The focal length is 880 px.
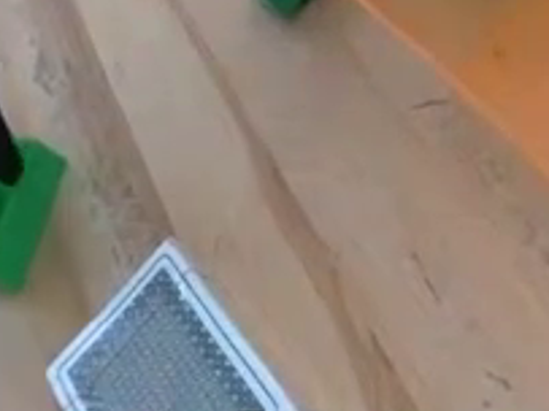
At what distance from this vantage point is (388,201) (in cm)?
28.1

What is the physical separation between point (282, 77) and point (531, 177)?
0.384 ft

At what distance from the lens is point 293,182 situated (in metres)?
0.309

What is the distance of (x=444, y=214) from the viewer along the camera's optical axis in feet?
0.871

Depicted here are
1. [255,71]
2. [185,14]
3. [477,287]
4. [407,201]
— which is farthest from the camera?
[185,14]

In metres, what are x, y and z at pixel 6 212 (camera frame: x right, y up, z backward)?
(-0.108, -0.004, -0.366)

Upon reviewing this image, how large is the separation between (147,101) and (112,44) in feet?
0.165

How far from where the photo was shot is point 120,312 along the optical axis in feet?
0.993

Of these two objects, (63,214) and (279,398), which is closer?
(279,398)

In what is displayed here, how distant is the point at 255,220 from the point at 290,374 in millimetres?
63

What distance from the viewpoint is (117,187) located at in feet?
1.196

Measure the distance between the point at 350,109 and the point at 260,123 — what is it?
0.129ft

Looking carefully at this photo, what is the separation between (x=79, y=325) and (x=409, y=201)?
142mm

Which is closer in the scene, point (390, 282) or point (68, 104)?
point (390, 282)

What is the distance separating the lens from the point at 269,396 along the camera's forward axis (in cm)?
24.9

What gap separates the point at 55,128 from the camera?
0.410 meters

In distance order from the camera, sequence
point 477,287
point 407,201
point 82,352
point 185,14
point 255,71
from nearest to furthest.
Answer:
1. point 477,287
2. point 407,201
3. point 82,352
4. point 255,71
5. point 185,14

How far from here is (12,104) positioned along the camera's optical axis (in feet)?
1.447

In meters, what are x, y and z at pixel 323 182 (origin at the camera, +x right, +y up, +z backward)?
(0.017, 0.007, -0.301)

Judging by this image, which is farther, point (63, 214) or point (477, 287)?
point (63, 214)

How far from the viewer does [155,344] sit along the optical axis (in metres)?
0.286

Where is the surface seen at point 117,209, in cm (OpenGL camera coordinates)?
(-6.2, -0.2, -35.9)

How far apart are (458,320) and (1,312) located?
210 mm
